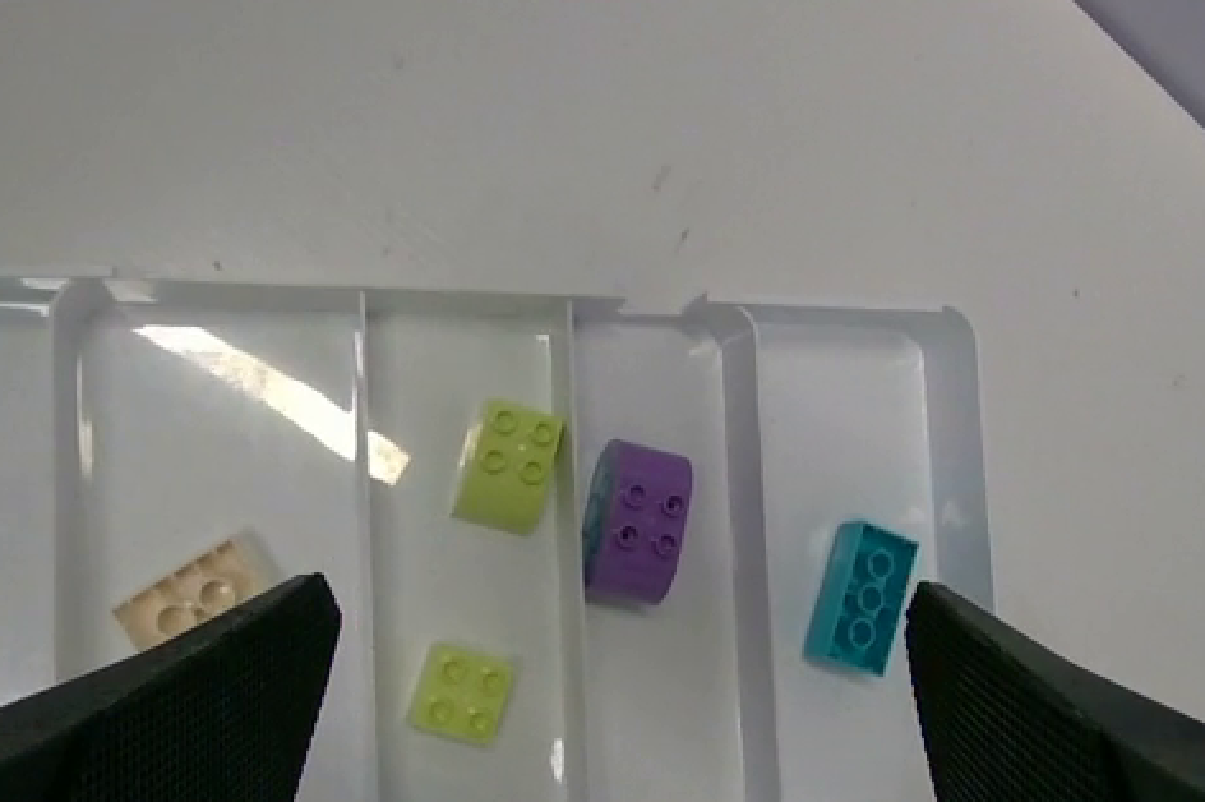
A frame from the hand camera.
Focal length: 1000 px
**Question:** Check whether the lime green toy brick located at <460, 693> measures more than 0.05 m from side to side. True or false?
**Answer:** False.

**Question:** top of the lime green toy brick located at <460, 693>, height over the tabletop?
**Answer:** Its top is 0.028 m up.

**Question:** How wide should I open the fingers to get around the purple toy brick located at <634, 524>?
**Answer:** Something like 0.040 m.

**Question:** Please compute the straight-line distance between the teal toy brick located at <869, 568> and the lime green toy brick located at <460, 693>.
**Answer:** Around 0.188 m, point to point.

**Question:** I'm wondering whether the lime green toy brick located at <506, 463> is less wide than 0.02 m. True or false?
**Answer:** False.

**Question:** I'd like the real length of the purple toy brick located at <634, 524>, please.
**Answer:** About 0.061 m, I think.

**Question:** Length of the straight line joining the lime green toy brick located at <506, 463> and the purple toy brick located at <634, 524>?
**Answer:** About 0.057 m.

